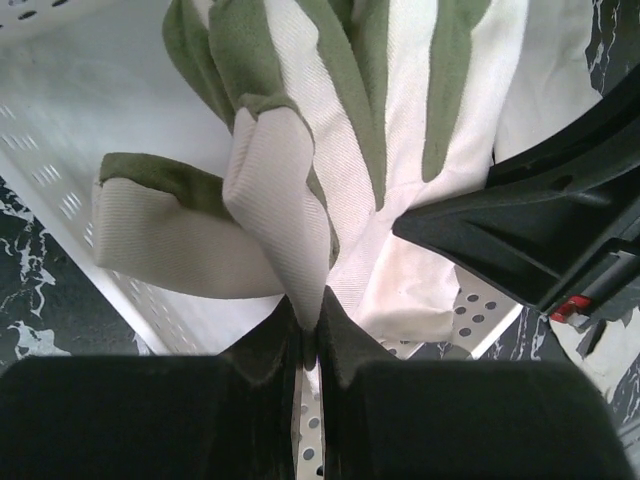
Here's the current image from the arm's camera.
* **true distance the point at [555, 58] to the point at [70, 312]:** 444 mm
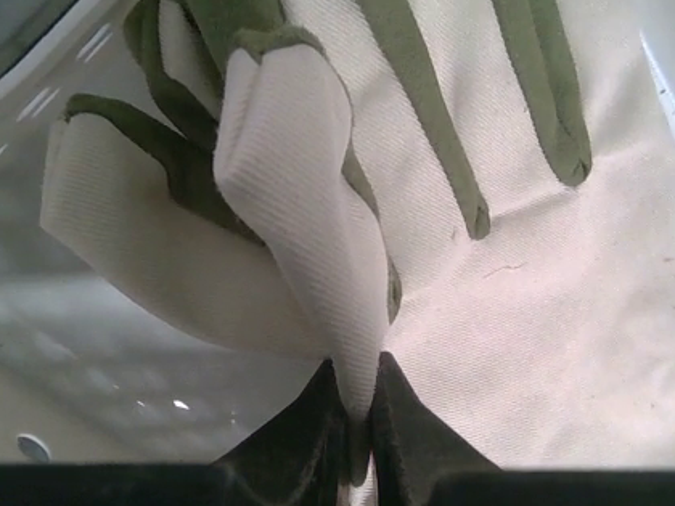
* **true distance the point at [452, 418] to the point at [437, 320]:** 32 mm
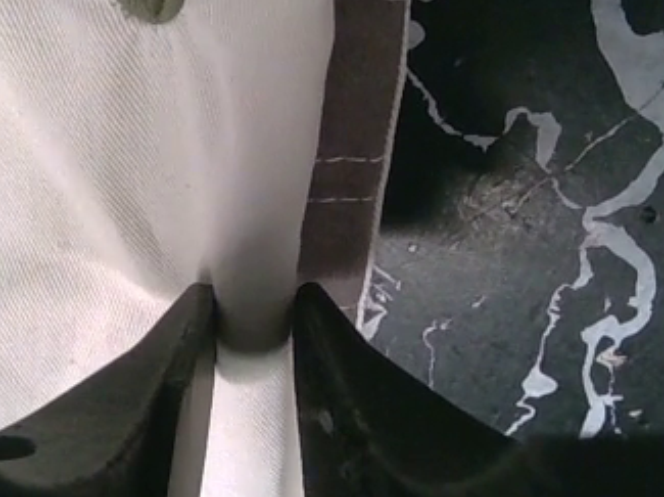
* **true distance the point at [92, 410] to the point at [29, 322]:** 76 mm
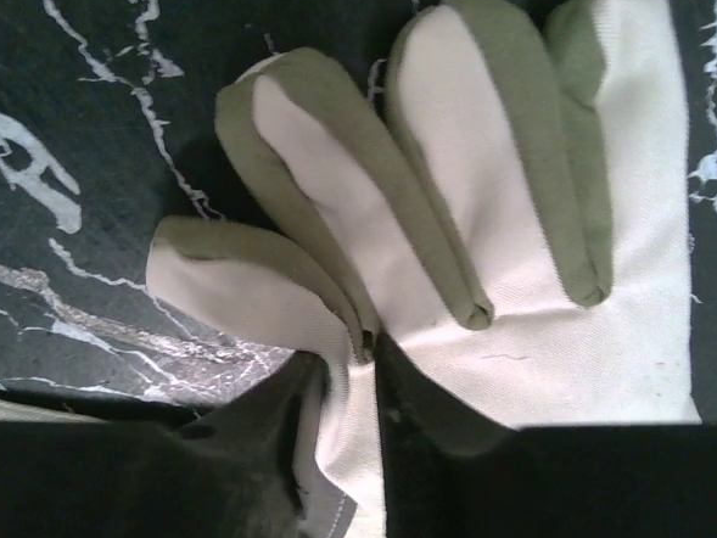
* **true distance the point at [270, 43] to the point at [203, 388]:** 107 mm
